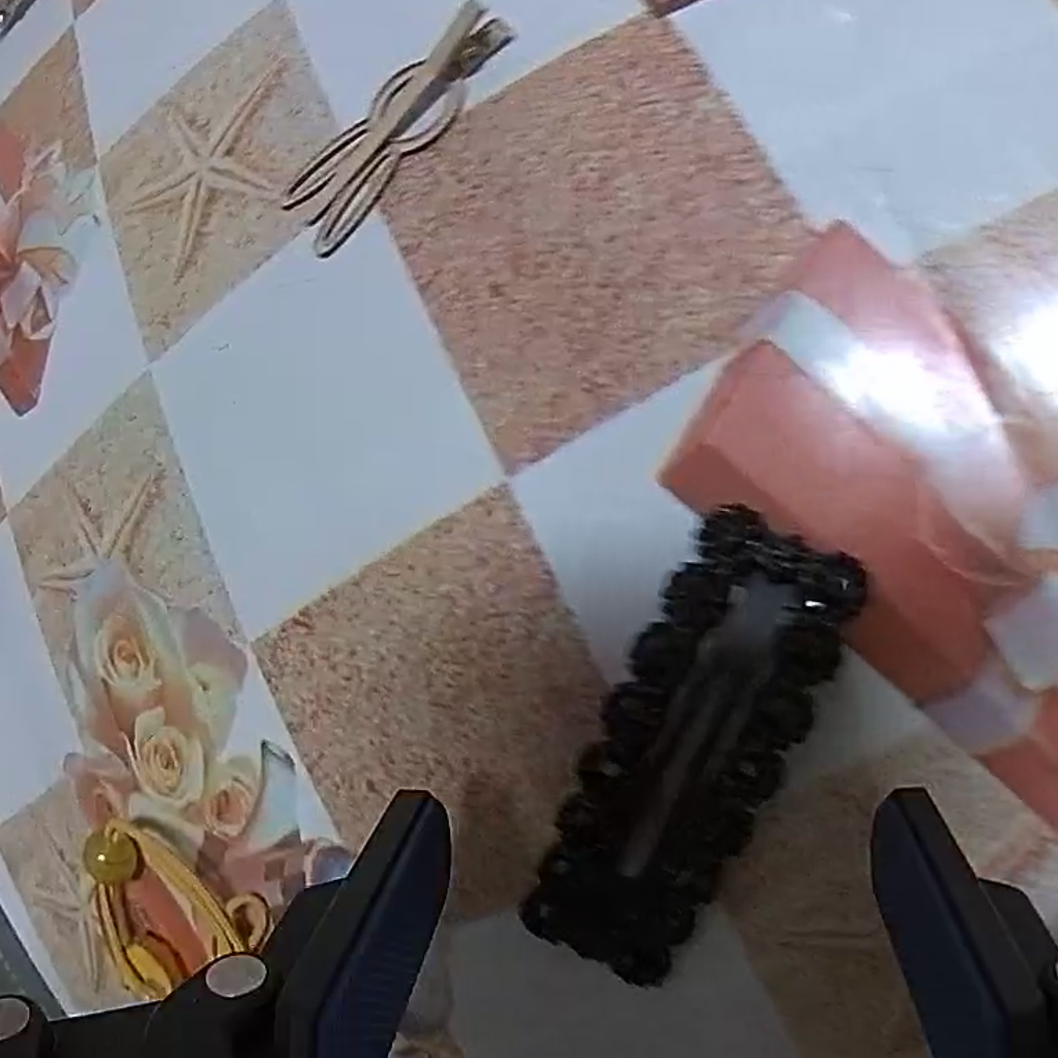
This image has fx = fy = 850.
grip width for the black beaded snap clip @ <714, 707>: 3 centimetres
